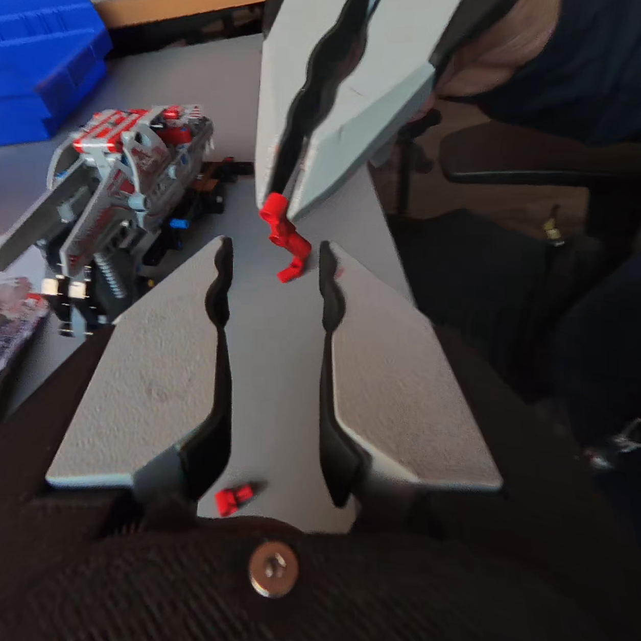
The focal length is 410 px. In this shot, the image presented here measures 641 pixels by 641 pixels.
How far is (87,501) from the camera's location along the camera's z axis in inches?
2.37

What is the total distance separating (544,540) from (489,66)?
0.23m

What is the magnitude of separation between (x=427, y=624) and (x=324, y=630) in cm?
1.1

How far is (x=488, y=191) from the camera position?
136.7 centimetres

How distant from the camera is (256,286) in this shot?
0.25 meters

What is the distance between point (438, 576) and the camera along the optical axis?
0.178ft

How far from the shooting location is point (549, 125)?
0.28m

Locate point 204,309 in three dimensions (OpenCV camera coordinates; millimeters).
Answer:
(-28, -3, 95)

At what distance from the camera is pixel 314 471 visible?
0.607 feet

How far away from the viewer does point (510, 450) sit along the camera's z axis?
74 millimetres

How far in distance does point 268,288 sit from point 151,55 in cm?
49.2

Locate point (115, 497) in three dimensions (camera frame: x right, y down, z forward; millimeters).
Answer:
(-31, 26, 61)

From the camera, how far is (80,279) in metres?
0.19

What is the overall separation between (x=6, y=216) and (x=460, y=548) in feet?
1.32

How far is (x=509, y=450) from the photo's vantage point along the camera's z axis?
0.07 meters

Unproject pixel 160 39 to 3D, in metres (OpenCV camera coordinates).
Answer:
(-0.236, -0.414, 0.540)
